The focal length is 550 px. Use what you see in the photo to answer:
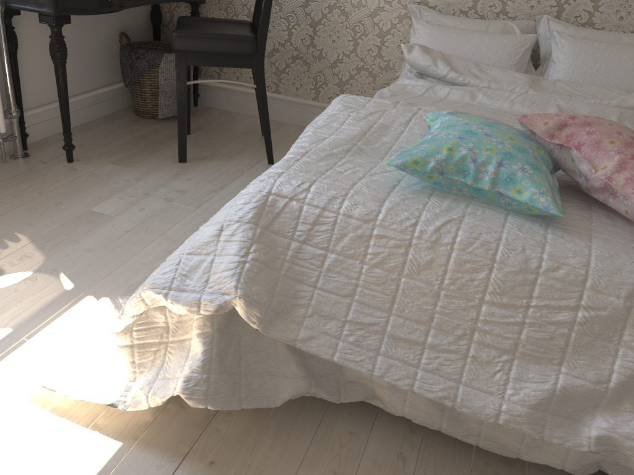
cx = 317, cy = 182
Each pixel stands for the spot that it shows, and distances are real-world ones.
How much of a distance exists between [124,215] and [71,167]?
20.0 inches

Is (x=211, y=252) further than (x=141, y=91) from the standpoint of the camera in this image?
No

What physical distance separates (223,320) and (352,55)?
201cm

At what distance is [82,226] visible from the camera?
6.28 ft

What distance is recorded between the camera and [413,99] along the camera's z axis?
2008 mm

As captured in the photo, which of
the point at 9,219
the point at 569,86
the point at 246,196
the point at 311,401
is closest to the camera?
the point at 246,196

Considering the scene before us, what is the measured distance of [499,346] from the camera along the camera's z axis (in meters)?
1.04

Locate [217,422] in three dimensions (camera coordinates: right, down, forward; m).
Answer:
(-0.22, 0.53, 1.21)

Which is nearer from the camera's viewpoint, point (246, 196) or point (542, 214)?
point (542, 214)

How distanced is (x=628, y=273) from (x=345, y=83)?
2096mm

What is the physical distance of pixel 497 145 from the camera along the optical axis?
118 centimetres

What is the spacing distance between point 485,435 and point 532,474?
154 millimetres

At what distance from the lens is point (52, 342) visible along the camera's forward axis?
4.56 ft

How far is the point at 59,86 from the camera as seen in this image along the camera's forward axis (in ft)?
7.32

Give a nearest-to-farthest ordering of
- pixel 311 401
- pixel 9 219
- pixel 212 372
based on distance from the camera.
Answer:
pixel 212 372
pixel 311 401
pixel 9 219

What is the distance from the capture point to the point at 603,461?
1065 mm

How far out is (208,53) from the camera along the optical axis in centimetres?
230

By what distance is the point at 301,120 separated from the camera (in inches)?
121

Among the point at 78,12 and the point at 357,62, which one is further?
the point at 357,62

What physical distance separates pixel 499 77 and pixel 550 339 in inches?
54.0

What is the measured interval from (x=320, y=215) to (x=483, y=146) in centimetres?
38

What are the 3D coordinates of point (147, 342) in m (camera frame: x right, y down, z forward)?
(-0.38, 0.35, 1.21)

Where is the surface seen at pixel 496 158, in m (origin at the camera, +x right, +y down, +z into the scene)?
(0.38, -0.05, 1.16)
